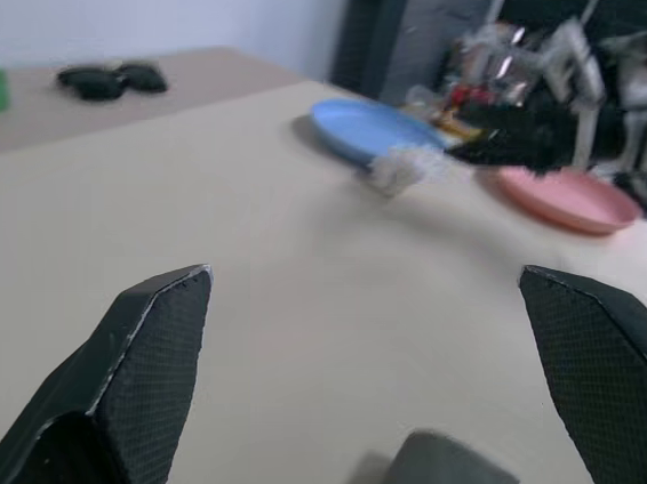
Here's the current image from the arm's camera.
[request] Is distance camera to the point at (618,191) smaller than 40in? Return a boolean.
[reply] true
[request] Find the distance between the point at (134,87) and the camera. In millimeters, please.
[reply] ~583mm
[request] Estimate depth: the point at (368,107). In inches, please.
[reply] ~27.3in
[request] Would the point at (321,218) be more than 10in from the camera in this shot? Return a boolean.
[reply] true
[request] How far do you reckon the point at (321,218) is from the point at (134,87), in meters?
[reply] ~0.347m
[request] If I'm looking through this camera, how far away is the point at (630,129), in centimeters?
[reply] ~36.2cm
